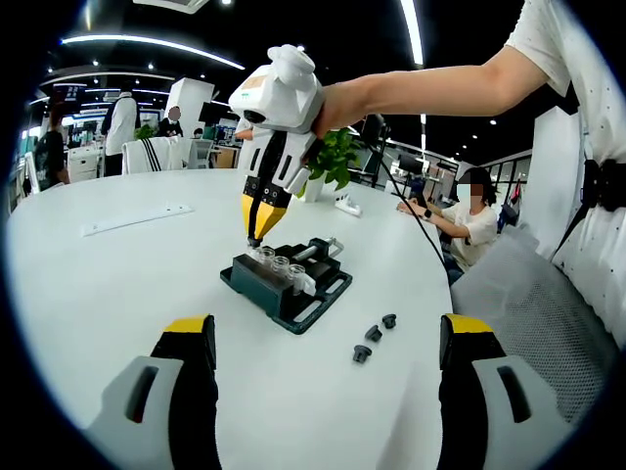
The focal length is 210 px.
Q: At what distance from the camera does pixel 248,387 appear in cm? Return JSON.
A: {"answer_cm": 12.5}
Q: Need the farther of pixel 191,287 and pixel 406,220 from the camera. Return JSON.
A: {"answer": "pixel 406,220"}
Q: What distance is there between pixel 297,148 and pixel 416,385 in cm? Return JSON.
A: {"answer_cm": 27.4}
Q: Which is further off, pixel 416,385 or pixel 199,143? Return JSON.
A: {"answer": "pixel 199,143"}
